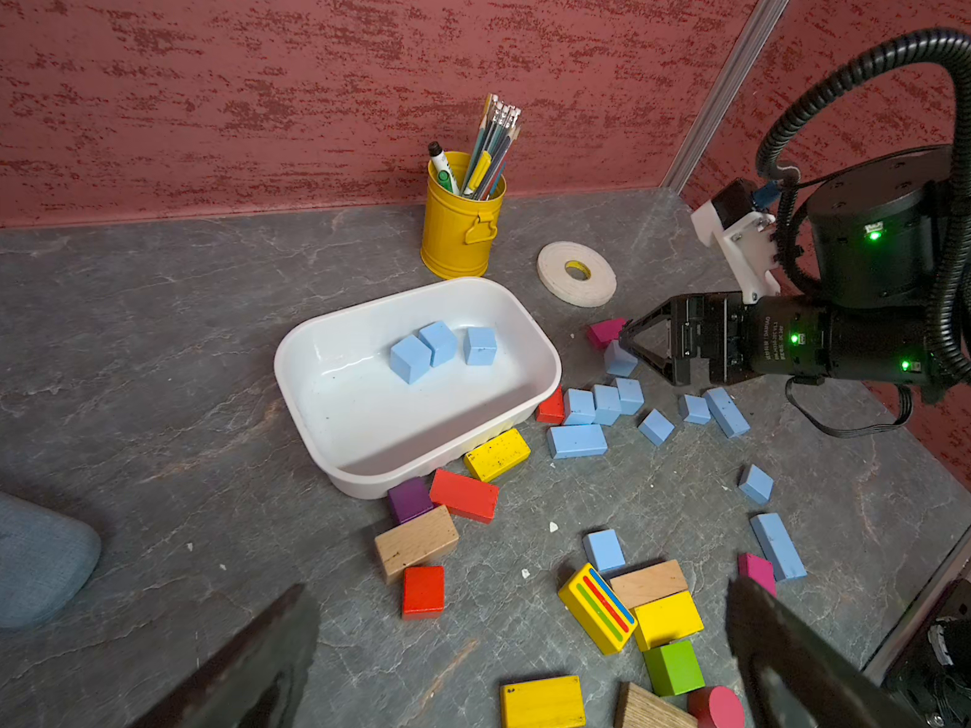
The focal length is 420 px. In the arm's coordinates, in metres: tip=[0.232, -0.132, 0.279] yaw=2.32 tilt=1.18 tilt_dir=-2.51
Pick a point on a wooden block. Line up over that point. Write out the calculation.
Wooden block: pixel (422, 539)
Where the gripper would land: (424, 691)
Error right in the image ≈ -0.016 m
Error up in the image ≈ 0.089 m
Image right, in the arm's axes = (cos(yaw), sin(yaw)) = (cos(2.32), sin(2.32)) = (-0.681, 0.732)
Image up, in the arm's axes = (-sin(yaw), cos(yaw)) = (-0.732, -0.681)
Move = error right × image right + error up × image up = -0.016 × (-0.681, 0.732) + 0.089 × (-0.732, -0.681) = (-0.054, -0.072) m
New position = tip + move = (0.232, -0.132) + (-0.054, -0.072) = (0.178, -0.204) m
Distance to move = √((-0.054)² + (-0.072)²) = 0.090 m
Lined up before the move (within 0.02 m)? 0.090 ≥ 0.02, so no
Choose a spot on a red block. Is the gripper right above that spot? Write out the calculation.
Red block: pixel (467, 495)
Where the gripper would land: (424, 691)
Error right in the image ≈ 0.018 m
Error up in the image ≈ 0.132 m
Image right, in the arm's axes = (cos(yaw), sin(yaw)) = (cos(2.32), sin(2.32)) = (-0.681, 0.732)
Image up, in the arm's axes = (-sin(yaw), cos(yaw)) = (-0.732, -0.681)
Move = error right × image right + error up × image up = 0.018 × (-0.681, 0.732) + 0.132 × (-0.732, -0.681) = (-0.109, -0.077) m
New position = tip + move = (0.232, -0.132) + (-0.109, -0.077) = (0.123, -0.209) m
Distance to move = √((-0.109)² + (-0.077)²) = 0.133 m
Lined up (within 0.02 m)? 0.133 ≥ 0.02, so no
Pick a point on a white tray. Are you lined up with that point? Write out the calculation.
White tray: pixel (381, 428)
Where the gripper would land: (424, 691)
Error right in the image ≈ -0.068 m
Error up in the image ≈ 0.190 m
Image right, in the arm's axes = (cos(yaw), sin(yaw)) = (cos(2.32), sin(2.32)) = (-0.681, 0.732)
Image up, in the arm's axes = (-sin(yaw), cos(yaw)) = (-0.732, -0.681)
Move = error right × image right + error up × image up = -0.068 × (-0.681, 0.732) + 0.190 × (-0.732, -0.681) = (-0.093, -0.179) m
New position = tip + move = (0.232, -0.132) + (-0.093, -0.179) = (0.139, -0.311) m
Distance to move = √((-0.093)² + (-0.179)²) = 0.202 m
Lined up (within 0.02 m)? 0.202 ≥ 0.02, so no
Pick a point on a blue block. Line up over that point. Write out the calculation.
Blue block: pixel (775, 542)
Where the gripper would land: (424, 691)
Error right in the image ≈ 0.342 m
Error up in the image ≈ 0.120 m
Image right, in the arm's axes = (cos(yaw), sin(yaw)) = (cos(2.32), sin(2.32)) = (-0.681, 0.732)
Image up, in the arm's axes = (-sin(yaw), cos(yaw)) = (-0.732, -0.681)
Move = error right × image right + error up × image up = 0.342 × (-0.681, 0.732) + 0.120 × (-0.732, -0.681) = (-0.321, 0.169) m
New position = tip + move = (0.232, -0.132) + (-0.321, 0.169) = (-0.089, 0.037) m
Distance to move = √((-0.321)² + 0.169²) = 0.363 m
Lined up before the move (within 0.02 m)? 0.363 ≥ 0.02, so no
